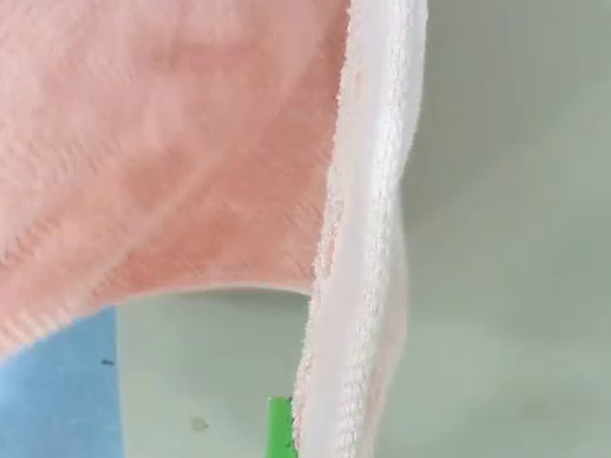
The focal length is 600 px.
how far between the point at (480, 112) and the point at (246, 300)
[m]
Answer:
about 0.275 m
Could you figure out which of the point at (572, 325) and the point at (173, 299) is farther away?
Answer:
the point at (173, 299)
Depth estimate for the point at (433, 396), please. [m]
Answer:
about 0.517 m
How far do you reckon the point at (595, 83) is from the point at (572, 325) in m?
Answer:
about 0.204 m
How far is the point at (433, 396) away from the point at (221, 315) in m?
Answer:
about 0.217 m
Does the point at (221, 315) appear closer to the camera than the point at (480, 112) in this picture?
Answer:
no
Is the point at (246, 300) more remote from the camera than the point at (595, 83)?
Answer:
yes
